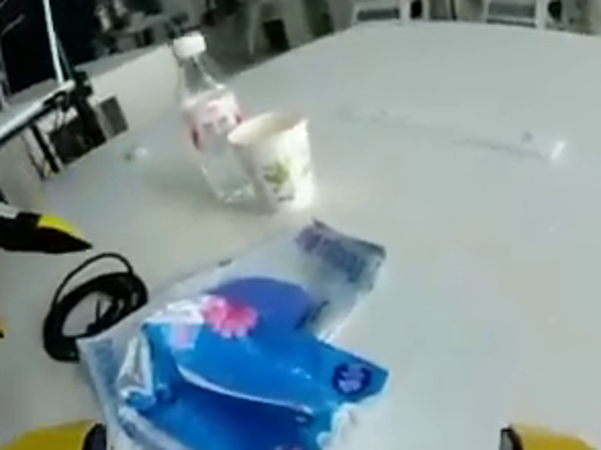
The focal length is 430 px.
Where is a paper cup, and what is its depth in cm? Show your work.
Pixel: (272, 146)
Edges: (243, 165), (310, 157)
Size in the image = sqrt((310 - 243)^2 + (165 - 157)^2) = 67 px
Actual size ≈ 6.0 cm
Distance from the camera = focal length * actual size / size in the image = 430 * 6.0 / 67 = 38.5 cm
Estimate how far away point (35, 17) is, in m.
0.600
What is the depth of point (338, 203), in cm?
39.3
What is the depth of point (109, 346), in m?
0.285
